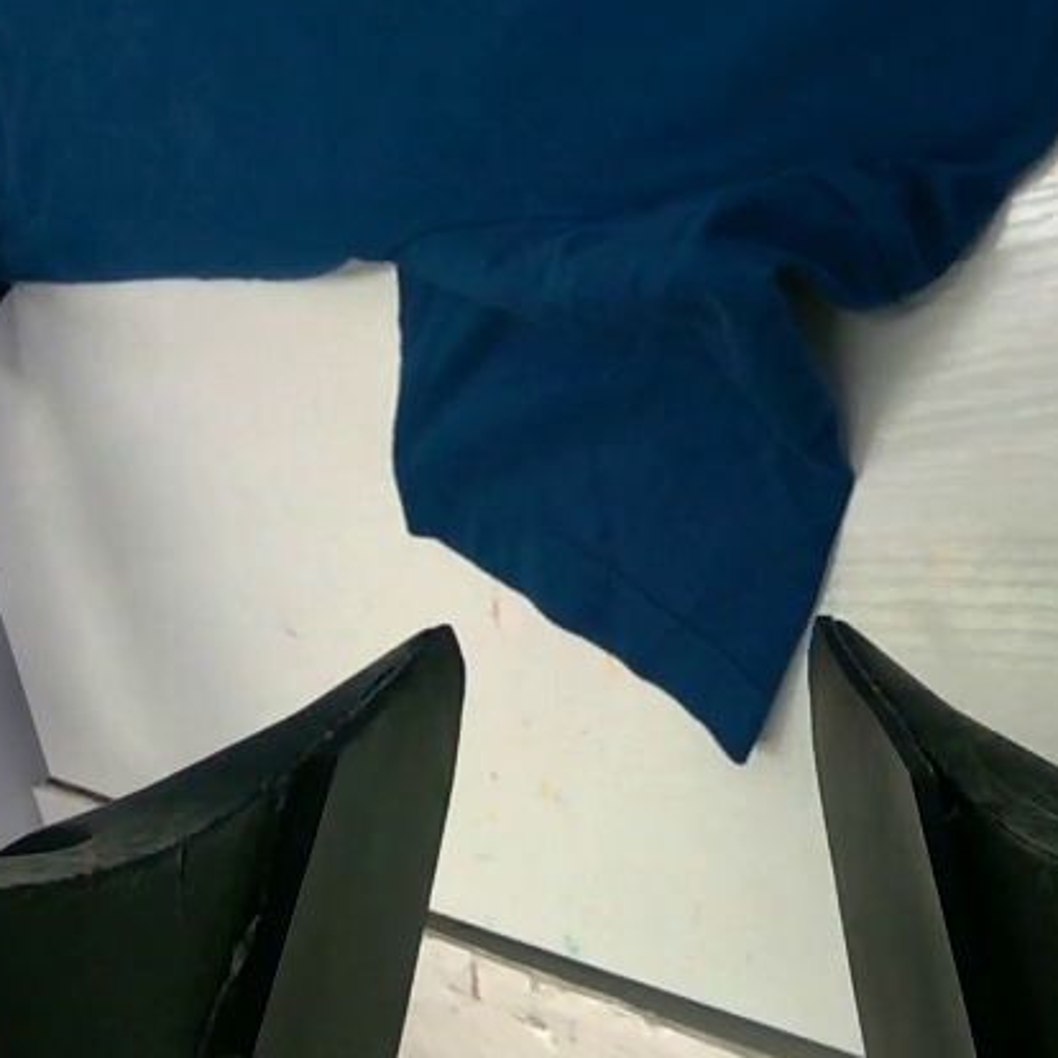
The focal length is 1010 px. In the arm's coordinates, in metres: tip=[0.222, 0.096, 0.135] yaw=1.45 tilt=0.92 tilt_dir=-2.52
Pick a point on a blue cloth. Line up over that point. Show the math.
Blue cloth: at (604, 111)
Where the gripper would land: (974, 504)
Offset right in the image ~ -0.102 m
Offset up in the image ~ 0.092 m
Image right, in the arm's axes = (cos(yaw), sin(yaw)) = (cos(1.45), sin(1.45)) = (0.121, 0.993)
Image up, in the arm's axes = (-sin(yaw), cos(yaw)) = (-0.993, 0.121)
Move = offset right * image right + offset up * image up = -0.102 * (0.121, 0.993) + 0.092 * (-0.993, 0.121) = (-0.104, -0.090) m
New position = tip + move = (0.222, 0.096) + (-0.104, -0.090) = (0.118, 0.006) m
Length of the move = sqrt((-0.104)**2 + (-0.090)**2) = 0.138 m
Lined up before moving (within 0.02 m)? 0.138 >= 0.02, so no
